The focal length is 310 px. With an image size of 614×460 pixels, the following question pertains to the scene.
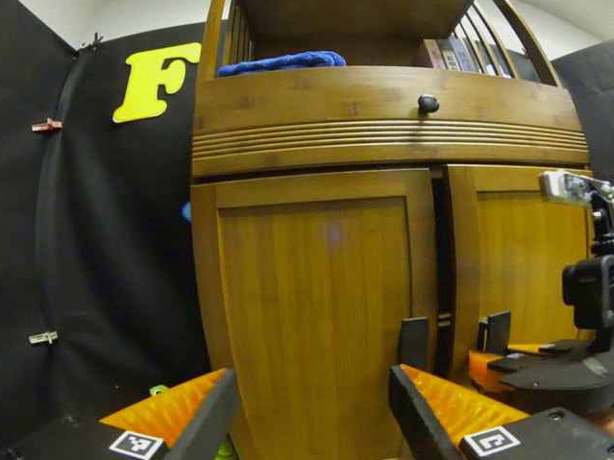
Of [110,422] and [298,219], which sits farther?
[298,219]

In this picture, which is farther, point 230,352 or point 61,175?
point 61,175

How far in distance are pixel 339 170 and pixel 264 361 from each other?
0.283 m

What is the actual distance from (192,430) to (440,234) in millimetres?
340

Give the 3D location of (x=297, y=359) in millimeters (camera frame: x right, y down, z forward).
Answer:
(-12, 184, 352)

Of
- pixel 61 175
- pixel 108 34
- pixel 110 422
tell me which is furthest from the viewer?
pixel 108 34

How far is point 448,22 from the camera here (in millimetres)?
606

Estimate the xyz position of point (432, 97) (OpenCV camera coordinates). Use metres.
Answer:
(0.153, -0.183, 0.320)

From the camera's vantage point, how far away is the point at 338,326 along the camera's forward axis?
35.1 centimetres

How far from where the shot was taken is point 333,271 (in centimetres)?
35.0

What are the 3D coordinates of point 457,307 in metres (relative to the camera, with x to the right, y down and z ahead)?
(0.175, 0.102, 0.315)

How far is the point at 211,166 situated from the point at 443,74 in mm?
340

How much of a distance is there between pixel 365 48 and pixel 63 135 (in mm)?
1014

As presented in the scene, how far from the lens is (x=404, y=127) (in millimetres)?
342

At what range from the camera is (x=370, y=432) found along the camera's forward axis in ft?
1.145

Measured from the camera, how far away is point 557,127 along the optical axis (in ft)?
1.056

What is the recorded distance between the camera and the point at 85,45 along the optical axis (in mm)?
770

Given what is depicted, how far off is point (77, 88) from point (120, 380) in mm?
1165

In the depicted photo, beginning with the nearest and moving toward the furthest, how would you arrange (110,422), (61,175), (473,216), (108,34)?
1. (110,422)
2. (473,216)
3. (61,175)
4. (108,34)

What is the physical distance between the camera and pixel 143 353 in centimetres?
79.2

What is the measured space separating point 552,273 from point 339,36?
0.859m

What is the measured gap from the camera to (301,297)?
35.2cm

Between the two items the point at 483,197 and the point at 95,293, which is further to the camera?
the point at 95,293
